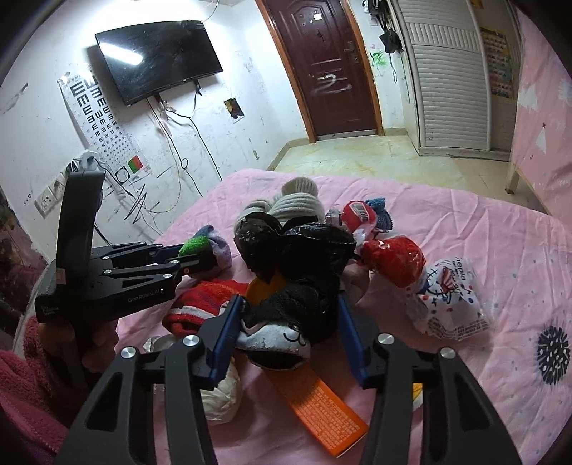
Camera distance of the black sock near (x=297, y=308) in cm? 10.7 cm
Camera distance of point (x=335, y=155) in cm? 203.4 cm
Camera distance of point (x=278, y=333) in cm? 9.9 cm
